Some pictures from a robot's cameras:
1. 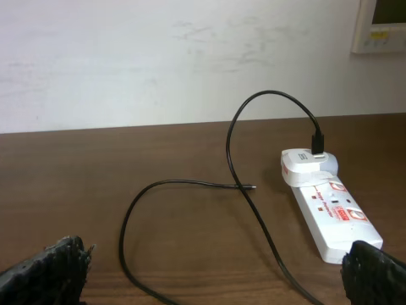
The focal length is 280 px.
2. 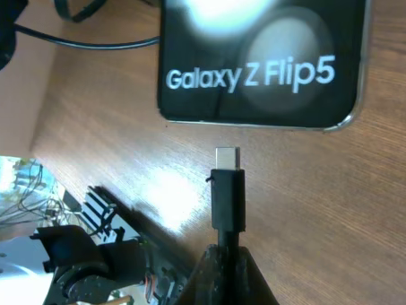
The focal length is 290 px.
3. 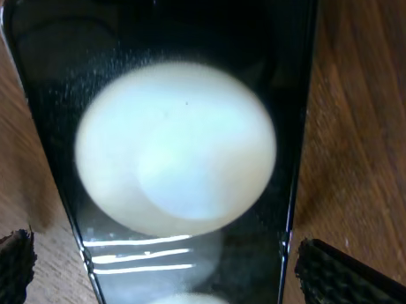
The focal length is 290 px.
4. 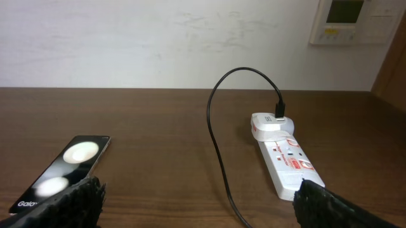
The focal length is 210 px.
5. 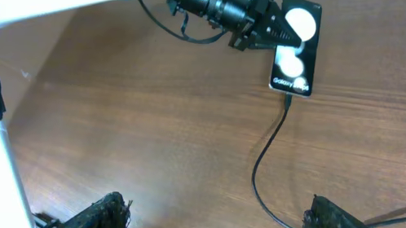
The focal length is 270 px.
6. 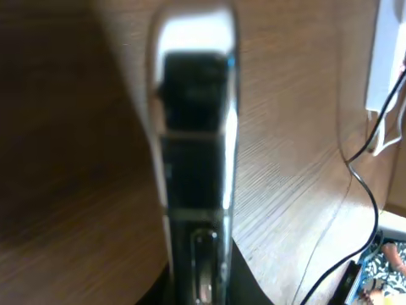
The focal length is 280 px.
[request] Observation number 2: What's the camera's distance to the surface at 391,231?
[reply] ~25.2 cm
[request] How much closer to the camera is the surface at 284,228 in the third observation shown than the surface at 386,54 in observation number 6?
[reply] 19.3 cm
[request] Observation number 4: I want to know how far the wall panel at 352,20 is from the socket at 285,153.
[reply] ~43.6 cm
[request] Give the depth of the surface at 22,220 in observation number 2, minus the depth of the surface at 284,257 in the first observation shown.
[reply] 224.0 cm
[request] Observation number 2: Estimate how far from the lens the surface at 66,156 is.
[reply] ~68.5 cm
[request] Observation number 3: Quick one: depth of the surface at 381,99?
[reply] ~10.1 cm
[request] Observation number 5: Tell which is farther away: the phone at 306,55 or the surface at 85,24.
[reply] the surface at 85,24
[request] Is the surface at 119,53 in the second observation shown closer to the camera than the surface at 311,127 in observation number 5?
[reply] no
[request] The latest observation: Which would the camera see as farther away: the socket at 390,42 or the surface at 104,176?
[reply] the socket at 390,42
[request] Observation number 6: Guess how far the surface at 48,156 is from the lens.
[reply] ~9.3 cm
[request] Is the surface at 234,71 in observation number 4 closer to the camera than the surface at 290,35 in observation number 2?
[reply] no
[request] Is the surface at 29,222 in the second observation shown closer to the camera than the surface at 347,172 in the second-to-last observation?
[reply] no
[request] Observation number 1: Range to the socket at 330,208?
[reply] ~31.7 cm
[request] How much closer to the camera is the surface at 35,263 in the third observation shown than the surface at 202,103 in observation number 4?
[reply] 43.0 cm
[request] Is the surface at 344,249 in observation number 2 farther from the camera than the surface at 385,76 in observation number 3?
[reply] yes
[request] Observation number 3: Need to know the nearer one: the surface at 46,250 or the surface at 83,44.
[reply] the surface at 83,44
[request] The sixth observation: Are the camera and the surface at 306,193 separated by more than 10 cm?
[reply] yes
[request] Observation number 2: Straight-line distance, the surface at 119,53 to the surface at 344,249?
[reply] ~52.2 cm
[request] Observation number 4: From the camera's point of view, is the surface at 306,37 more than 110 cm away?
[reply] no
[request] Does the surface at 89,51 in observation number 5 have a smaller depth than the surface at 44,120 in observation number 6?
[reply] no
